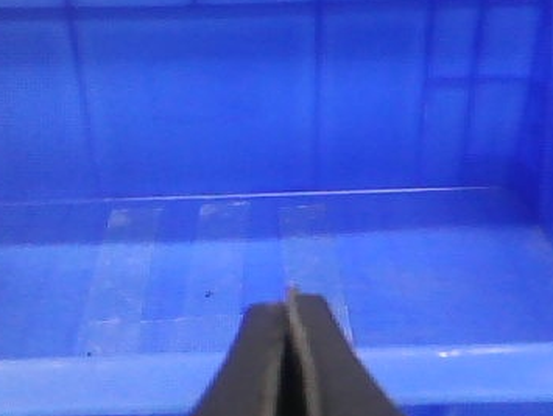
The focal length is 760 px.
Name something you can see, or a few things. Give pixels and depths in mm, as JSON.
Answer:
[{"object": "box", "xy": [137, 387], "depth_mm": 150}]

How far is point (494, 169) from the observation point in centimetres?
46.4

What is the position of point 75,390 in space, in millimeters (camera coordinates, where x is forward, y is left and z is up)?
(150, 38, -34)

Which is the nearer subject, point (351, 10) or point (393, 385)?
point (393, 385)

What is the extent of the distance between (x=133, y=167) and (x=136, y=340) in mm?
120

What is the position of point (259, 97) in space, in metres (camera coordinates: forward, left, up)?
(0.434, 0.010, 0.064)

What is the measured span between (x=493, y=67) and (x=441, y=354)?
1.013 feet

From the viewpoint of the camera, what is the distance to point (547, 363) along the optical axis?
0.495 feet

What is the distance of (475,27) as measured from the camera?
16.32 inches

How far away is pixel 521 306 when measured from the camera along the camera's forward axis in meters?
0.388

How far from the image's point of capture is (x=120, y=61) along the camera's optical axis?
1.379 feet

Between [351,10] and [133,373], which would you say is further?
[351,10]

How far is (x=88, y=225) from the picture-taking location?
1.485 ft

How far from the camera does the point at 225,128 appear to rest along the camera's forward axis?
445 millimetres

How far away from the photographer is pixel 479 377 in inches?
5.88

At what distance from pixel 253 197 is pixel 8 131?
148mm

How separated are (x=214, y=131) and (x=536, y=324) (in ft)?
0.670

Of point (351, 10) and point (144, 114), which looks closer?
point (351, 10)
